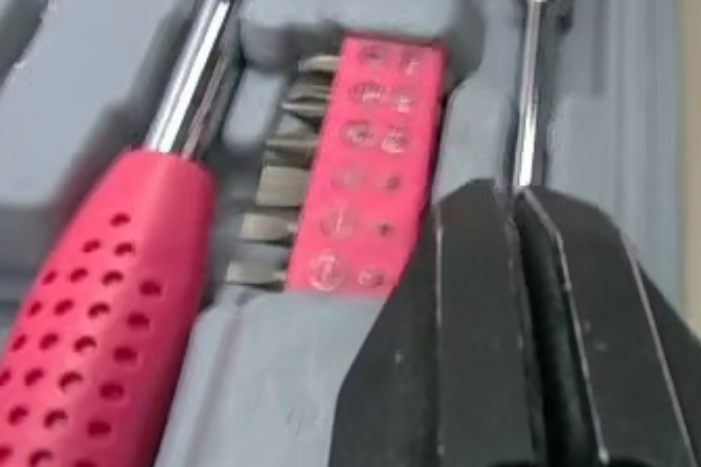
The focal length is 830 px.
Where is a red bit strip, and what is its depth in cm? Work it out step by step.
Position in the image: (366, 180)
Endpoints: (315, 155), (431, 182)
Span in the image = √((431 − 315)² + (182 − 155)²) = 119 px
Real span ≈ 1.8 cm
Depth = focal length × real span ÷ span in the image = 830 × 1.8 ÷ 119 = 12.6 cm
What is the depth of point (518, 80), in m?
0.14
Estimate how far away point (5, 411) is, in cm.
9.6
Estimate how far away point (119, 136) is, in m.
0.12
